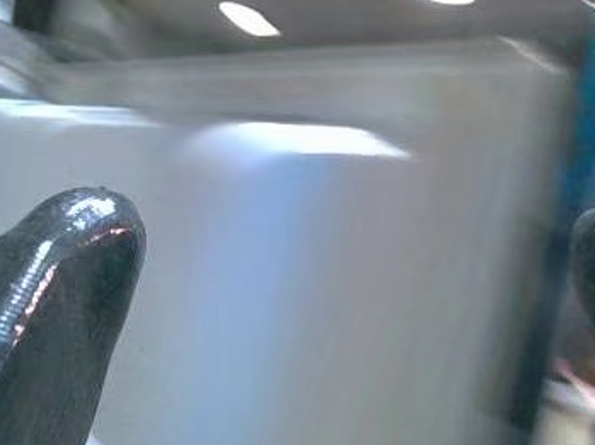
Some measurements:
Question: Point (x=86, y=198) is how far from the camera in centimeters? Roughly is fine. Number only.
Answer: 9

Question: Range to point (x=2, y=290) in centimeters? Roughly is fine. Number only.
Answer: 7

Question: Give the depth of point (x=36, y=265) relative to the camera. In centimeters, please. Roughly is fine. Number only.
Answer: 7

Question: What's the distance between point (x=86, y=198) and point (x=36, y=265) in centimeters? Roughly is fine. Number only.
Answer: 2

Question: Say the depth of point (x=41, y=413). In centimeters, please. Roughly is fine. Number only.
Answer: 7

